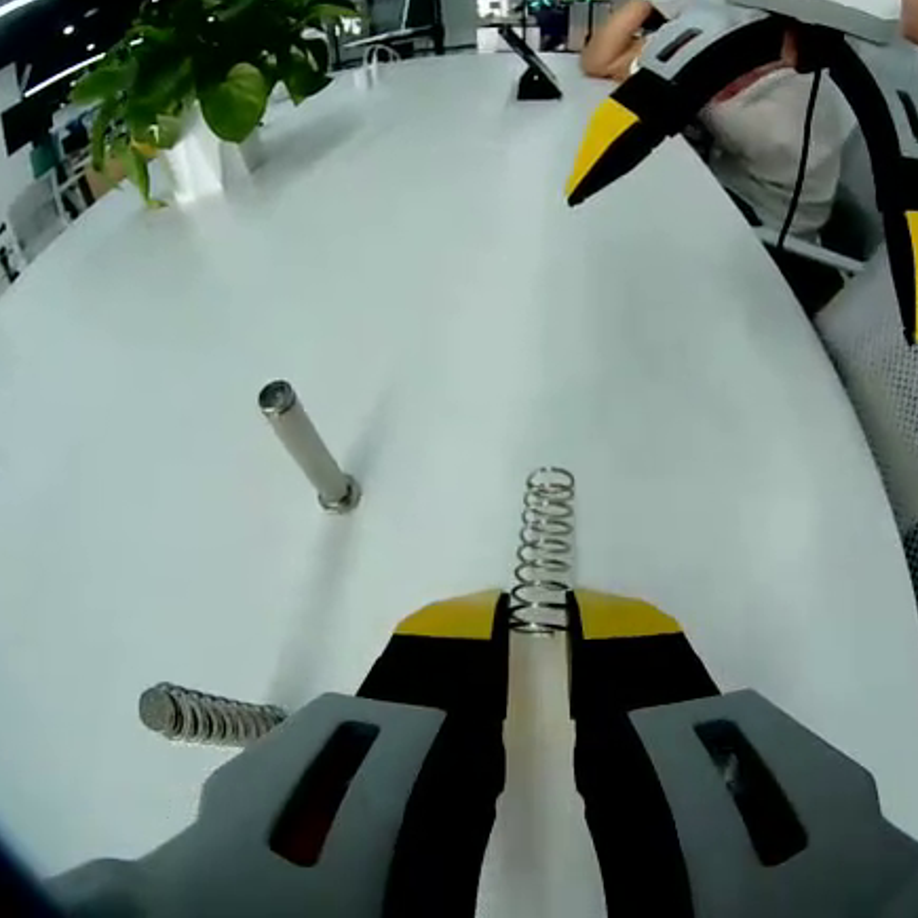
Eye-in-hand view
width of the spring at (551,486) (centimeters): 1.9
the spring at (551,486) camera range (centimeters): 15.7
